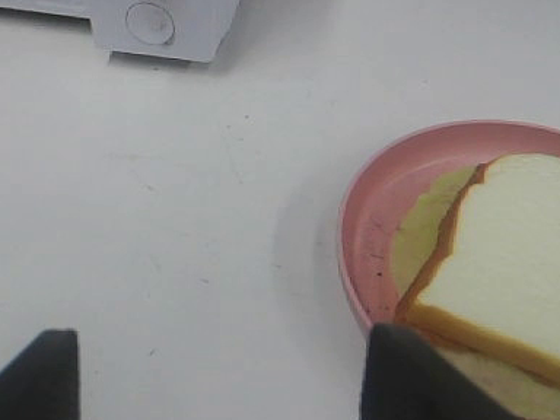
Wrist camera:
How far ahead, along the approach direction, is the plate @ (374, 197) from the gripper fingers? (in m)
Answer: 0.317 meters
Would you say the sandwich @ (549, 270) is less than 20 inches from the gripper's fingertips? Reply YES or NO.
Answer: YES
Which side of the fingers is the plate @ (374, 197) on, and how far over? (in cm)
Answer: right 10.2 centimeters
